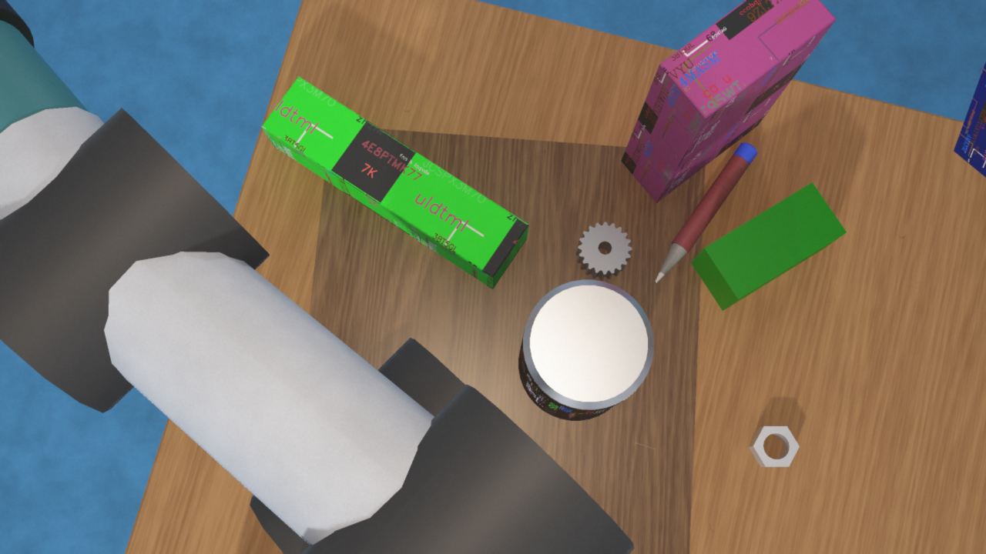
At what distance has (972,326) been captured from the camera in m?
0.73

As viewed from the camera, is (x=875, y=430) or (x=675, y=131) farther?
(x=875, y=430)

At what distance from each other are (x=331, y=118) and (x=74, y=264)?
0.841 feet

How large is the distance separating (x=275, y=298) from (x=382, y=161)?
0.22 metres

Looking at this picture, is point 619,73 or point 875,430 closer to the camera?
point 875,430

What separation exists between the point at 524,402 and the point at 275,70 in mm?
998

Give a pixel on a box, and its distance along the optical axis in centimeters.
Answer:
(720,88), 57.4 centimeters

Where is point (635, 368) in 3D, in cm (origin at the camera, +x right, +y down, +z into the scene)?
(8.0, 5.1, 61.1)

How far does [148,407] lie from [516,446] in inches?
45.68

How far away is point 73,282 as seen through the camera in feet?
1.59

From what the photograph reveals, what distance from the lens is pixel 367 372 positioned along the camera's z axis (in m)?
0.49

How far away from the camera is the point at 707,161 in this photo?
733 mm

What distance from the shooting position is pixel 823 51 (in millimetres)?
1585

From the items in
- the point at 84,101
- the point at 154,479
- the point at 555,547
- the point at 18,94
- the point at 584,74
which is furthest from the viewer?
the point at 84,101

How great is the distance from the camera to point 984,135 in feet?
1.96

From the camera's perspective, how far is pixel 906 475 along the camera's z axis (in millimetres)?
709

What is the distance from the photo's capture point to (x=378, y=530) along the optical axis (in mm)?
435

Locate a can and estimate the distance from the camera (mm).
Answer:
(585,349), 613 mm

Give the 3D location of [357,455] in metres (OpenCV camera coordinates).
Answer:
(-0.056, 0.074, 0.452)
